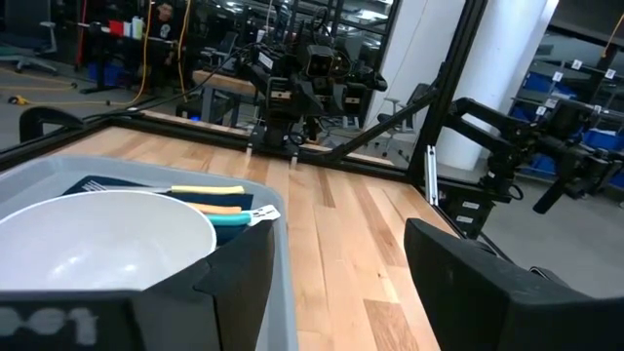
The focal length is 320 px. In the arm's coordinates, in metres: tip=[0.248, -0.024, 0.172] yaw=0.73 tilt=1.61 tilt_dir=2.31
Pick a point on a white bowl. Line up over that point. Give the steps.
White bowl: pixel (102, 240)
Going straight down, the gripper lands: below the picture
Gap right in the picture ≈ -0.176 m
Gap up in the picture ≈ 0.152 m
Picture right, in the arm's axes = (cos(yaw), sin(yaw)) = (cos(0.73), sin(0.73)) = (0.745, 0.667)
Picture up, in the arm's axes = (-sin(yaw), cos(yaw)) = (-0.667, 0.745)
Move = gap right × picture right + gap up × picture up = -0.176 × (0.745, 0.667) + 0.152 × (-0.667, 0.745) = (-0.233, -0.004) m
New position = tip + move = (0.248, -0.024) + (-0.233, -0.004) = (0.015, -0.028) m
Distance to move = √((-0.233)² + (-0.004)²) = 0.233 m
Lined up already (within 0.02 m)? 0.233 ≥ 0.02, so no
